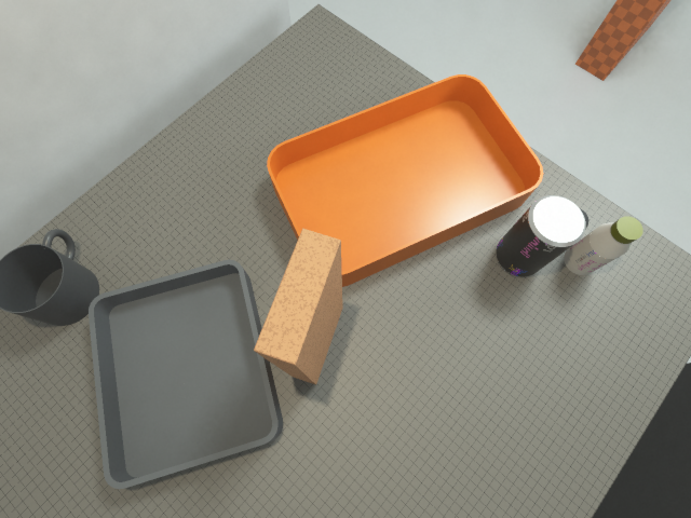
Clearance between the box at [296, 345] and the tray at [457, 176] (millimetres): 23
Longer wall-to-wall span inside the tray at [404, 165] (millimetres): 340
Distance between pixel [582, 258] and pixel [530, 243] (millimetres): 109
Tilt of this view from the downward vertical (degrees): 20
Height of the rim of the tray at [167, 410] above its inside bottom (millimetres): 37
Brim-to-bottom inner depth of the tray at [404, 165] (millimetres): 53
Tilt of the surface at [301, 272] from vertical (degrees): 90
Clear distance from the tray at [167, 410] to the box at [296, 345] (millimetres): 23
